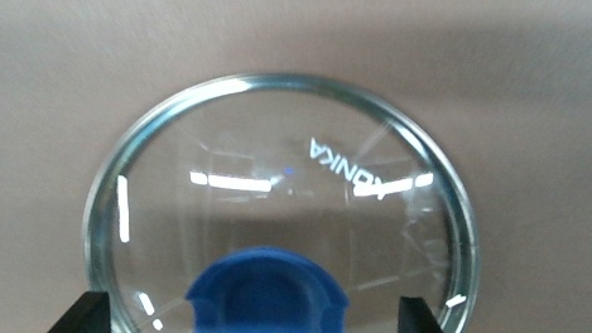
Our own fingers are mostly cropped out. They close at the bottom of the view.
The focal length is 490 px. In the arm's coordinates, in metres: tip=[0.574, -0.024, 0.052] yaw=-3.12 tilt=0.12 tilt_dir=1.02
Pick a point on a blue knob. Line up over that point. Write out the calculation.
Blue knob: pixel (263, 329)
Where the gripper would land: (257, 311)
Error right in the picture ≈ 0.002 m
Error up in the picture ≈ -0.007 m
Picture right, in the arm's axes = (cos(yaw), sin(yaw)) = (cos(-3.12), sin(-3.12)) = (-1.000, -0.022)
Picture up, in the arm's axes = (-sin(yaw), cos(yaw)) = (0.022, -1.000)
Move = error right * picture right + error up * picture up = 0.002 * (-1.000, -0.022) + (-0.007) * (0.022, -1.000) = (-0.002, 0.007) m
Target = tip + move = (0.574, -0.024) + (-0.002, 0.007) = (0.572, -0.017) m
Length of the move = sqrt((-0.002)^2 + 0.007^2) = 0.007 m
Lined up before the move (within 0.02 m)? 0.007 < 0.02, so yes
